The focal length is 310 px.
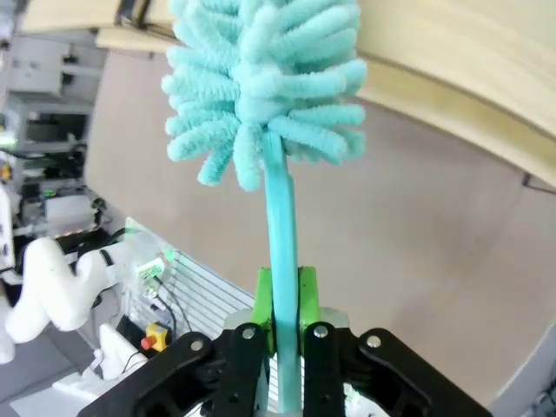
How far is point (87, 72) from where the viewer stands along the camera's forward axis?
5.418ft

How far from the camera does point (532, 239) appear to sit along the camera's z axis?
14.68 inches

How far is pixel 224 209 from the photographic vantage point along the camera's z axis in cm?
61.5

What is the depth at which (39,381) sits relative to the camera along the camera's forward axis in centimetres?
223.9

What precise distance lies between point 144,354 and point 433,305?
922 mm

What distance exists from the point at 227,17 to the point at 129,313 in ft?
3.89

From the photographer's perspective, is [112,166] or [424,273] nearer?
[424,273]

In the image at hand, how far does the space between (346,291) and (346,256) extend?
0.211ft

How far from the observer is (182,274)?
893mm

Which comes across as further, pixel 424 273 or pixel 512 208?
pixel 424 273

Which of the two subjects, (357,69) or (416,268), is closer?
(357,69)

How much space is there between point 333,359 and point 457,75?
0.14m

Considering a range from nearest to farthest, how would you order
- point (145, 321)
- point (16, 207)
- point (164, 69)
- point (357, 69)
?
point (357, 69)
point (164, 69)
point (145, 321)
point (16, 207)

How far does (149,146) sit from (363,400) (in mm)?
756

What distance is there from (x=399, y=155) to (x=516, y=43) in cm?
35.3

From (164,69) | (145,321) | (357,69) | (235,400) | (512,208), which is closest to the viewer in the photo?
(235,400)

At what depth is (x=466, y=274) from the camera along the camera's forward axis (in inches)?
17.07

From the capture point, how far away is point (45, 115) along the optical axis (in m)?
1.65

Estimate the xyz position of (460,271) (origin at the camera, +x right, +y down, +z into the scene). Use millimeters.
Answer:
(293, 91, 437)

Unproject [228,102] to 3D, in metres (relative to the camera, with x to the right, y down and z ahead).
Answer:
(-0.019, -0.044, 0.116)

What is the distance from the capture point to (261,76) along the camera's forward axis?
101mm

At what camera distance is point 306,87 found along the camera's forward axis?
10.3 centimetres

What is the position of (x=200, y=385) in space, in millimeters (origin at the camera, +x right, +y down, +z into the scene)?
(-26, 56, 91)
